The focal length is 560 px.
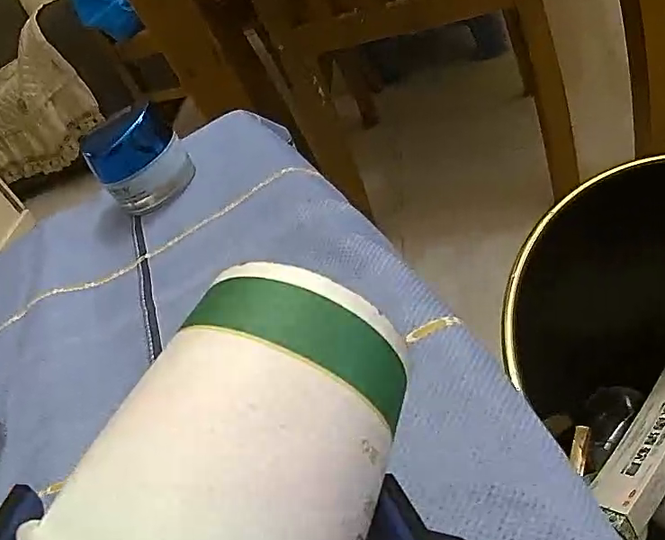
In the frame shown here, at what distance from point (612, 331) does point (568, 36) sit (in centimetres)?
130.2

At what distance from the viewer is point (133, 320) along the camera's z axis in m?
0.28

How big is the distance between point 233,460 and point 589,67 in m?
1.40

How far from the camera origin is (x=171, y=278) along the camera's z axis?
302 mm

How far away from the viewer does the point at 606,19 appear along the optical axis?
4.419 feet

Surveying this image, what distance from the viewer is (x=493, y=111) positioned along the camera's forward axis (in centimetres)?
117.5

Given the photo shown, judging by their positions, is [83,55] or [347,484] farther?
[83,55]

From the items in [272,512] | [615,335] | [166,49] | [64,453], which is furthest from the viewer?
[166,49]

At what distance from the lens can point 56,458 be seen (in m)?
0.22

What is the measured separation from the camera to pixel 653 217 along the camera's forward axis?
29.5 cm

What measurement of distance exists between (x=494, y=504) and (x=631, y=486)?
0.20 m

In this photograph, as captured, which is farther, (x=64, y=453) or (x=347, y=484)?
(x=64, y=453)

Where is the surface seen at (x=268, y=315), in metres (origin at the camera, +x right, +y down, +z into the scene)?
(-0.012, 0.008, 0.102)

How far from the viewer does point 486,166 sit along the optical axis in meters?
1.05

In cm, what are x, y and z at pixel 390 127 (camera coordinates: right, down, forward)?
(14.4, -33.2, 126.8)

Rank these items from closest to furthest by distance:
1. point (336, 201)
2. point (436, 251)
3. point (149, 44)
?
1. point (336, 201)
2. point (436, 251)
3. point (149, 44)

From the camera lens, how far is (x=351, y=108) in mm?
1400

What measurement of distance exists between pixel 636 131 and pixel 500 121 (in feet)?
1.13

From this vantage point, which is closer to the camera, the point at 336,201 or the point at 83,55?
the point at 336,201

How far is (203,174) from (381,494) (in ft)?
1.04

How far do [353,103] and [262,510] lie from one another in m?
1.43

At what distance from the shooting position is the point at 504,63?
131.3cm

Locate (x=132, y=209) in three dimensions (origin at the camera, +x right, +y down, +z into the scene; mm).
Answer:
(-138, -45, 369)
